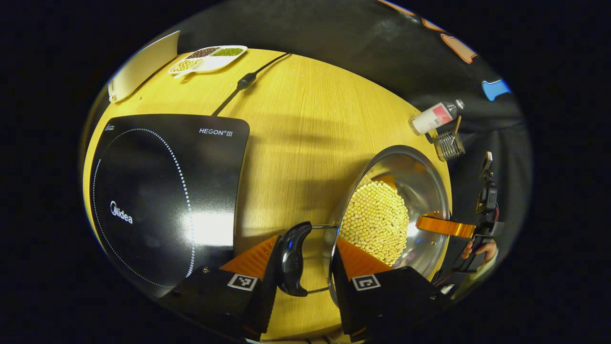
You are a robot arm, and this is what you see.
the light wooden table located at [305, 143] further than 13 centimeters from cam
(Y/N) Y.
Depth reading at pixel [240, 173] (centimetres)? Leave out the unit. 12.6
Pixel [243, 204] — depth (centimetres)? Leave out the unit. 16.0
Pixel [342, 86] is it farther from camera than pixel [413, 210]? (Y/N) Y.
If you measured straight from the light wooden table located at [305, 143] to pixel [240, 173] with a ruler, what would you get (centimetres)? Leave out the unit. 11.4
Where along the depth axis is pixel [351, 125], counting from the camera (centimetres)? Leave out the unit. 25.2
